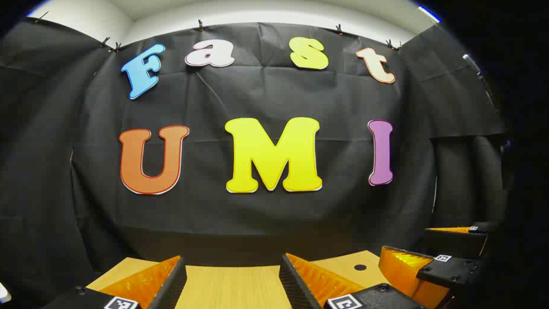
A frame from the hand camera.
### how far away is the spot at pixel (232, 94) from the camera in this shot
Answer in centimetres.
69.1 centimetres

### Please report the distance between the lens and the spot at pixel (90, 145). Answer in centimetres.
49.3 centimetres

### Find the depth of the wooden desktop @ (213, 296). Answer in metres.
0.360 metres

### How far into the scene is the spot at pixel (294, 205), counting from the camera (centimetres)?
64.2 centimetres

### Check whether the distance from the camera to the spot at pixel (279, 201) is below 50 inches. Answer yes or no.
yes

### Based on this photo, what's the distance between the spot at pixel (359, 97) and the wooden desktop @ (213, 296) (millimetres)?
978 millimetres

